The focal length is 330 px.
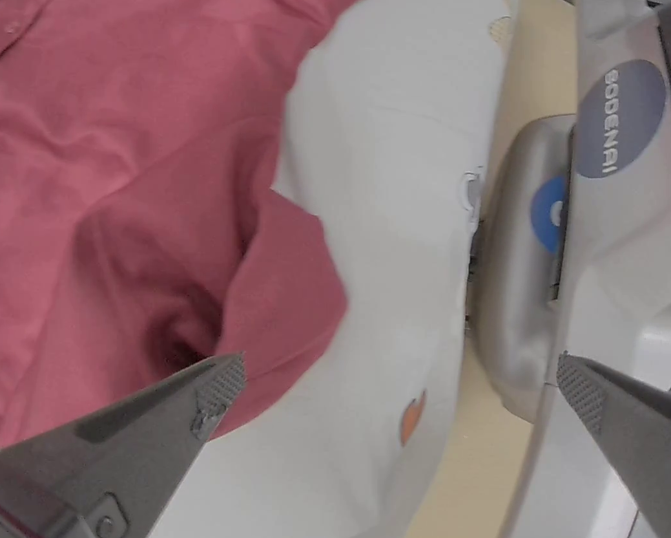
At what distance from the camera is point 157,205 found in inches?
5.02

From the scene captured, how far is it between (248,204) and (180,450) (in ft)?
0.32

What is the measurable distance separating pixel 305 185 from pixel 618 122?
0.18 m

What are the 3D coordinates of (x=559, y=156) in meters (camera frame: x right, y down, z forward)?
(0.262, -0.124, 0.321)

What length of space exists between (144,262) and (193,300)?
2.4cm

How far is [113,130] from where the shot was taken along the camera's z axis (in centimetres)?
16.1

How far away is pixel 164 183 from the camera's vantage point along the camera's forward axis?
129mm

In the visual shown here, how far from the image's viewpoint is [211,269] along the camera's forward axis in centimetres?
13.6

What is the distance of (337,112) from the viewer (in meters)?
0.18

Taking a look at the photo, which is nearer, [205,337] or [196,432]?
[196,432]

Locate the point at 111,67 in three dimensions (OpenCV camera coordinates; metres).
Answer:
(-0.148, -0.116, 0.170)

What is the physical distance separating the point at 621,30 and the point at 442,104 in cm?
13.7

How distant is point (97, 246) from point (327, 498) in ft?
0.51

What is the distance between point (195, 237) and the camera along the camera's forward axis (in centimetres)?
13.3

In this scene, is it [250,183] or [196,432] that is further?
[250,183]

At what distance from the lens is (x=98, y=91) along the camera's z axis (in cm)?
16.7

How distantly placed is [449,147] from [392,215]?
58 mm

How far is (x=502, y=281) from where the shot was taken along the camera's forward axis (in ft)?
1.07

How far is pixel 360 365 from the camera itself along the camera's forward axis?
0.17 m

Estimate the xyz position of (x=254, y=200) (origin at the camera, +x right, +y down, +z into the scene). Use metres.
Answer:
(-0.035, -0.028, 0.141)

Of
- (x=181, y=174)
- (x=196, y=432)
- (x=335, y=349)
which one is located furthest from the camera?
(x=335, y=349)

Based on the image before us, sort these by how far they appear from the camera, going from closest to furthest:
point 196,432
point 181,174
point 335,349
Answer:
point 196,432 → point 181,174 → point 335,349

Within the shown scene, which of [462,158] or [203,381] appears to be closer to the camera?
[203,381]
